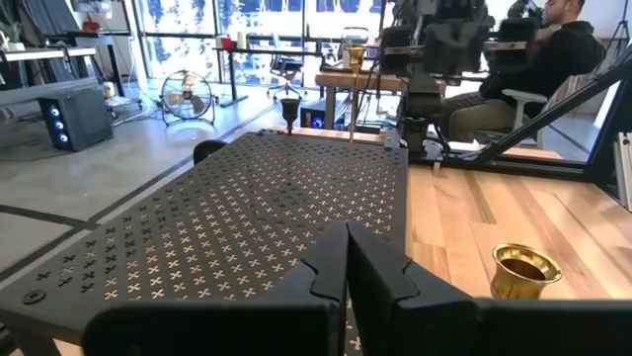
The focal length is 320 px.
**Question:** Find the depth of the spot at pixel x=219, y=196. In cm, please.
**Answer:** ~29.3 cm

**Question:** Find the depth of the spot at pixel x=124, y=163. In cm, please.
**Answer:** ~294.3 cm

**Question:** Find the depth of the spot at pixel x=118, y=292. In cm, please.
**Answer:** ~18.5 cm

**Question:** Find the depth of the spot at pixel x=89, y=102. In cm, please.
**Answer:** ~331.7 cm

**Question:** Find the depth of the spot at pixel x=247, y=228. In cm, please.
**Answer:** ~24.8 cm

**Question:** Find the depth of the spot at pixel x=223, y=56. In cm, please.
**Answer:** ~499.6 cm

